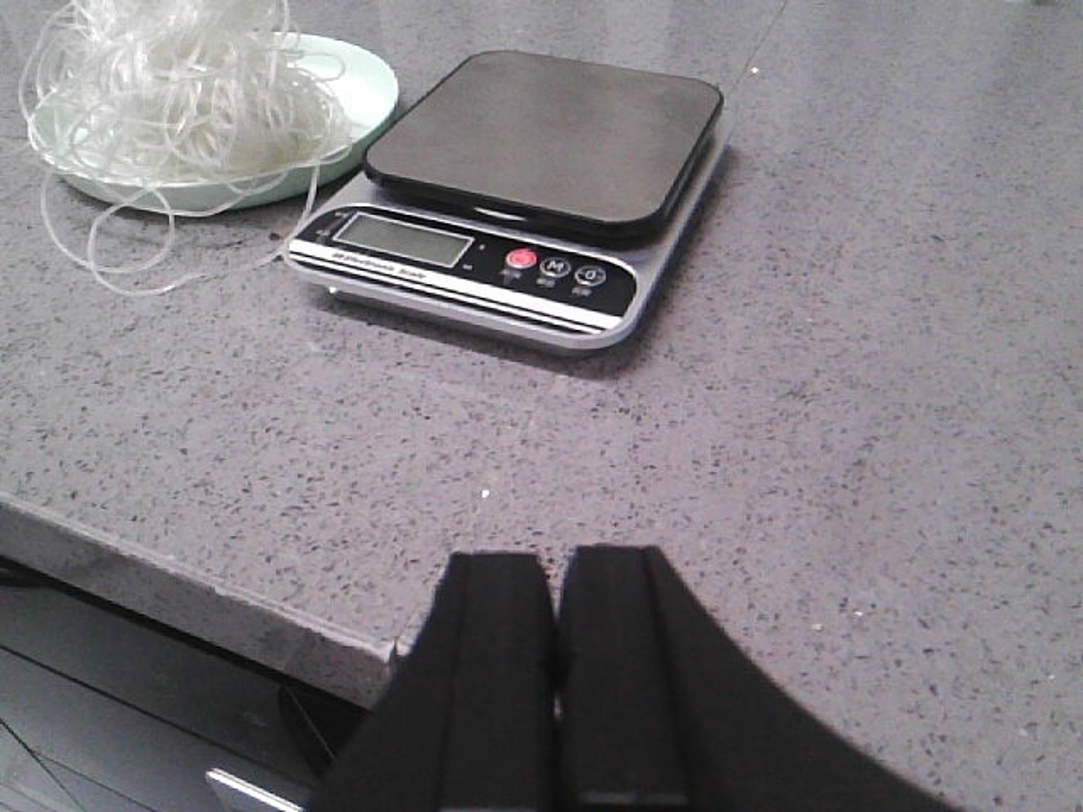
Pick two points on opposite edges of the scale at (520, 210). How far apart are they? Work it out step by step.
Real span ≈ 14.4 cm
Opposite edges: (369, 150), (685, 231)
Span in pixels = √((685 - 369)² + (231 - 150)²) = 326 px
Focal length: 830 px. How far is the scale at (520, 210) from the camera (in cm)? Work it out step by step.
Distance from the camera = focal length · real span / span in pixels = 830 · 14.4 / 326 = 36.7 cm
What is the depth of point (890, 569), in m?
0.253
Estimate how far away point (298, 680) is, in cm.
27.7
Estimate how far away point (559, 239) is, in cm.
34.5
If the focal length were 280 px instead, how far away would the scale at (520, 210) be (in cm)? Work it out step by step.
Distance from the camera = focal length · real span / span in pixels = 280 · 14.4 / 326 = 12.4 cm
